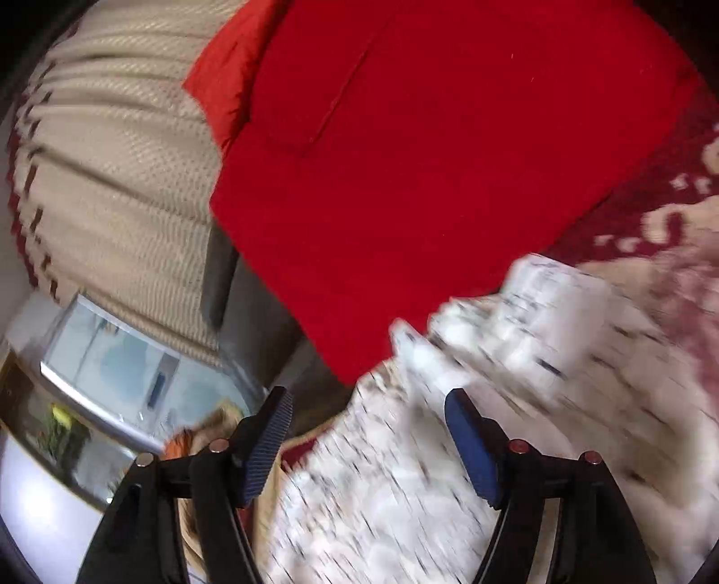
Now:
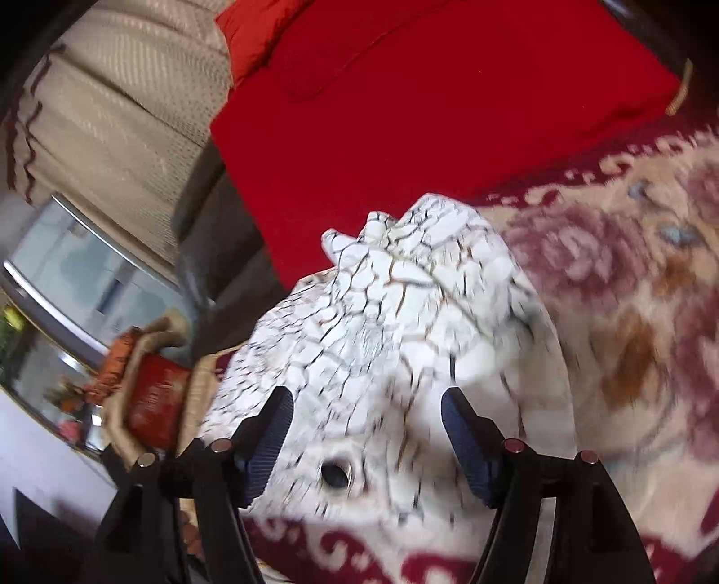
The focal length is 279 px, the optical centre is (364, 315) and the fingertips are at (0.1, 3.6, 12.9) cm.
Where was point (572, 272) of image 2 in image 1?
out of view
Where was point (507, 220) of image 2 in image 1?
[645, 284]
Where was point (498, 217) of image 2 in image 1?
[630, 281]
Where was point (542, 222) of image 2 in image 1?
[688, 278]
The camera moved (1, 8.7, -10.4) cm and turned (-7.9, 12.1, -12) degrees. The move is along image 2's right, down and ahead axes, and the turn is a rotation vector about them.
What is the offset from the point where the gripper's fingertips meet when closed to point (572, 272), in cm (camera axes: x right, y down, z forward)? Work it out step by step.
Match in image 1: out of view, so can't triangulate
Estimated depth ≈ 18.6 cm
Right of the camera ≈ 17.7 cm
Down from the camera ≈ -3.7 cm
From the fingertips = (right, down, depth) - fingertips = (17.7, -3.7, 18.6) - (0.1, 3.6, 12.9) = (17.6, -7.3, 5.7) cm
Between the fingers? no
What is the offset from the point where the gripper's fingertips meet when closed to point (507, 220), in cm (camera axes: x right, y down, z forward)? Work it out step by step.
Match in image 1: (645, 284)
Lens distortion: too large to triangulate
Estimated depth ≈ 26.8 cm
Right of the camera ≈ 16.0 cm
Down from the camera ≈ -10.6 cm
From the fingertips = (right, down, depth) - fingertips = (16.0, -10.6, 26.8) - (0.1, 3.6, 12.9) = (15.9, -14.2, 13.9) cm
Between the fingers? no
